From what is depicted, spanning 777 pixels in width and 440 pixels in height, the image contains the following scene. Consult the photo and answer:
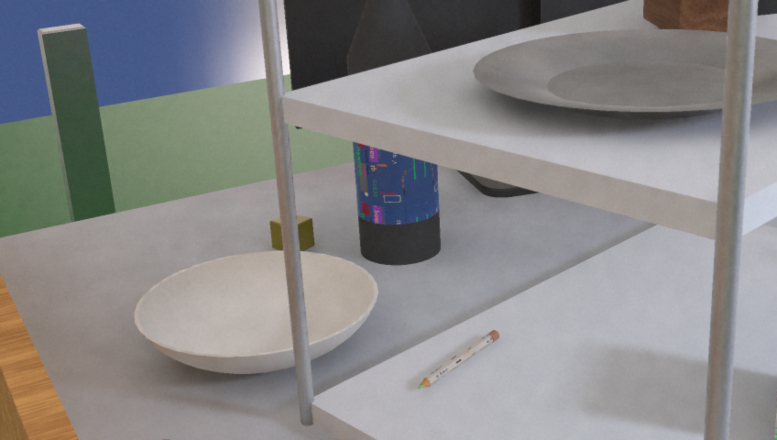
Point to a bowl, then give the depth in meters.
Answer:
(253,311), 0.895 meters

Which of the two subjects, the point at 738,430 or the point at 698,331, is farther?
the point at 698,331

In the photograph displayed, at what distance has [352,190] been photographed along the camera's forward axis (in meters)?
1.18

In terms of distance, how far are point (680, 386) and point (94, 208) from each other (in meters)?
1.87

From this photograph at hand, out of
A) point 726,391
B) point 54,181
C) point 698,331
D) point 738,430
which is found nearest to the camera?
point 726,391

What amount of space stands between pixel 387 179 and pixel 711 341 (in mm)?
515

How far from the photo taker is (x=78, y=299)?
948mm

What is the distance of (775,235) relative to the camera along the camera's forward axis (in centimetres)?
95.0

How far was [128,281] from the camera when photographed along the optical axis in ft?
3.21

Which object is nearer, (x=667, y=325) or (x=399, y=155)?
(x=667, y=325)

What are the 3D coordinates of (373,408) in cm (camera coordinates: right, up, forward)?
(-1.0, -12.6, 71.7)

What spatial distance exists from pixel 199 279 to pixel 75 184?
1.54m

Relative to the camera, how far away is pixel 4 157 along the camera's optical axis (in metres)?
4.35

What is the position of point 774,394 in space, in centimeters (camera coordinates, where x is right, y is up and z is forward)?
(25.4, -11.5, 70.4)

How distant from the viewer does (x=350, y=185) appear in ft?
3.90

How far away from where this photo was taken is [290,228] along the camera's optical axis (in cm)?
68.0

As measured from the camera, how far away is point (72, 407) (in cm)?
77.3

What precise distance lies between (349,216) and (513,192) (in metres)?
0.17
